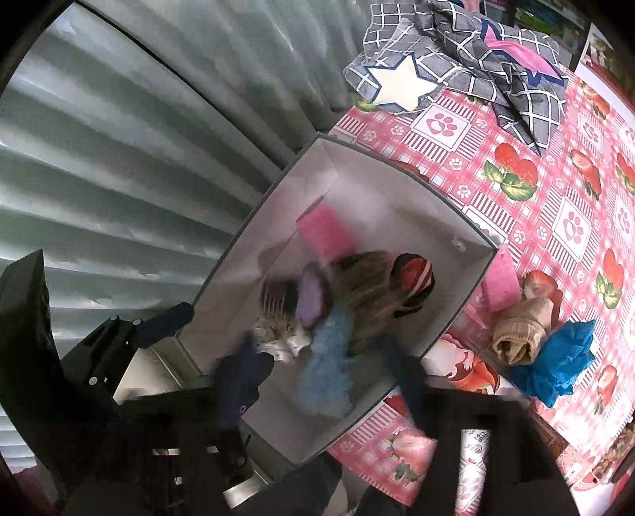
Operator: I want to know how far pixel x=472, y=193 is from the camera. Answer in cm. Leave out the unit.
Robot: 24.8
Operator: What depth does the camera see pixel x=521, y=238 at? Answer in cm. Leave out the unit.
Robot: 22.4
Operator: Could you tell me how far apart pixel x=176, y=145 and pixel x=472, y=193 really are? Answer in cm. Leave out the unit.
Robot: 64.9
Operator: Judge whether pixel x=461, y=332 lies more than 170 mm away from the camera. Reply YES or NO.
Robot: YES
